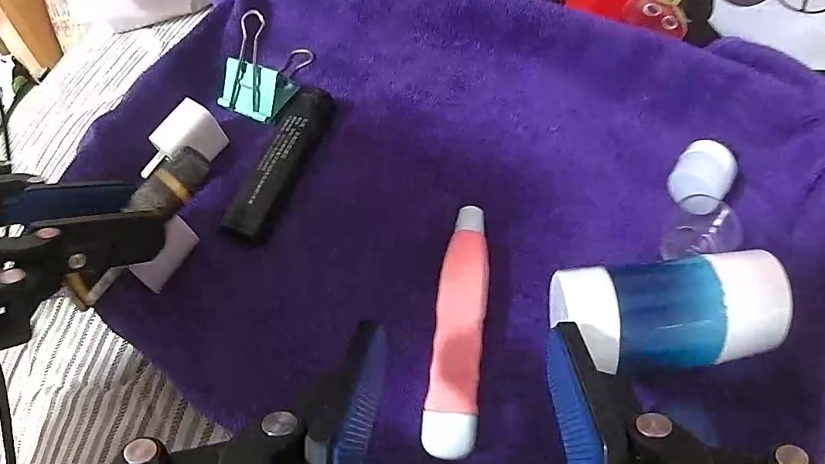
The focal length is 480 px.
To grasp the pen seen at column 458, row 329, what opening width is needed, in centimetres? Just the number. 1.6
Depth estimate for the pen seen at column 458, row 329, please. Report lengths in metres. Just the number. 0.150
